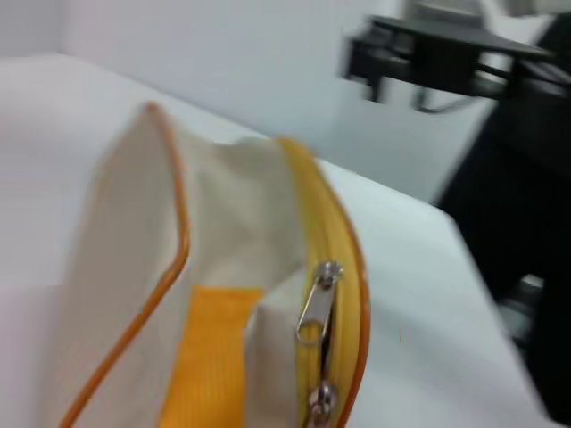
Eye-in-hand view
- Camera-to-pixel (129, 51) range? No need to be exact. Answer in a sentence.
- It's roughly 77 centimetres from the lens.
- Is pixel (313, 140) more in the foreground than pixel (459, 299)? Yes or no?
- No.
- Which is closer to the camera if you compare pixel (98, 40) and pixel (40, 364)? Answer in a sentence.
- Pixel (40, 364) is the nearer one.
